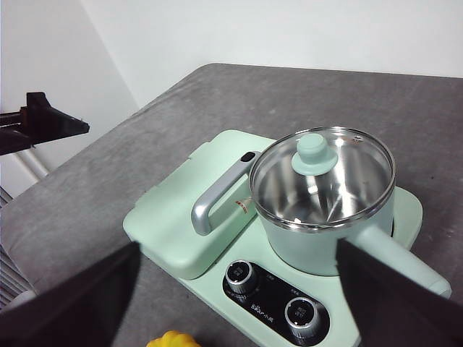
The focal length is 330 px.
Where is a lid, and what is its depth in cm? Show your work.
Pixel: (320, 178)
Edges: (253, 198), (392, 157)
Span in pixels = √((392 − 253)² + (198 − 157)²) = 145 px
Real span ≈ 15.2 cm
Depth = focal length × real span ÷ span in pixels = 330 × 15.2 ÷ 145 = 34.6 cm
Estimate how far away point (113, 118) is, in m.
1.589
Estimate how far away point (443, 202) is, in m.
0.450
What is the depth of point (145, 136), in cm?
84.8
